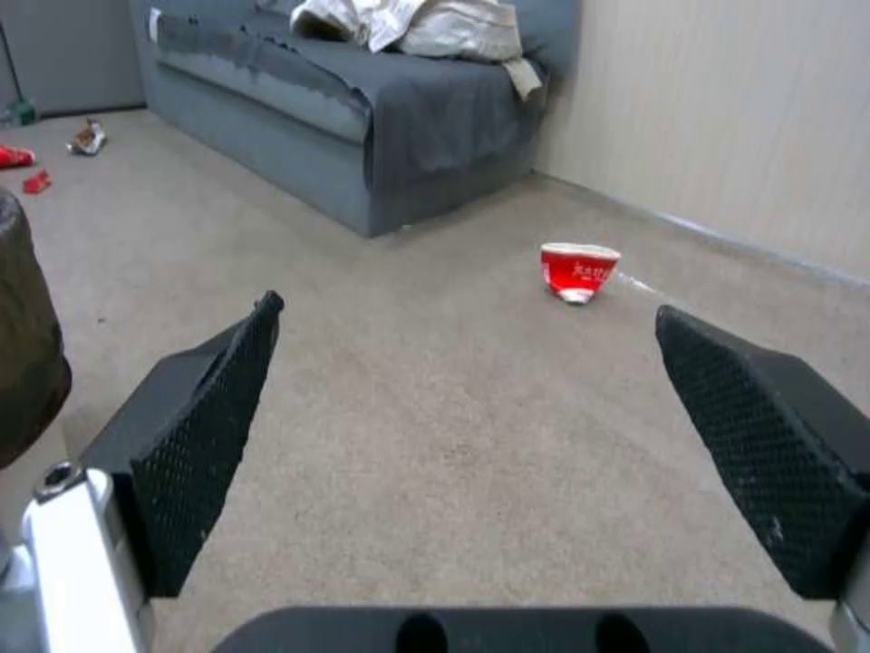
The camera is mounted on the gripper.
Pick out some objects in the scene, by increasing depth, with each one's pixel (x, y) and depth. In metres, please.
red paper cup: [575, 273], 0.870 m
gray sofa: [379, 144], 0.905 m
red crumpled wrapper: [38, 182], 1.136 m
crumpled snack wrapper: [89, 141], 1.369 m

